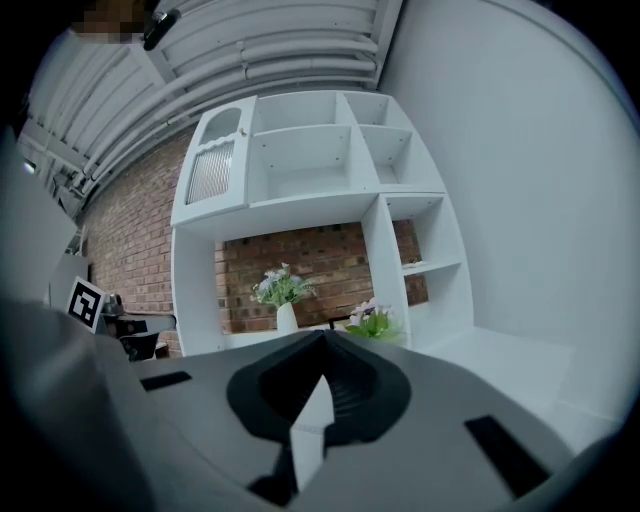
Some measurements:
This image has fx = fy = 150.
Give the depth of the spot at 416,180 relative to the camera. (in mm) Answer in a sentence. From the viewpoint of this photo, the spot at 416,180 is 566 millimeters away.
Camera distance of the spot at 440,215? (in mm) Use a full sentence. The distance from the camera to the spot at 440,215 comes out to 481 millimeters.
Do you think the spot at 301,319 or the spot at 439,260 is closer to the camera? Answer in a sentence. The nearer to the camera, of the spot at 301,319 and the spot at 439,260, is the spot at 439,260.
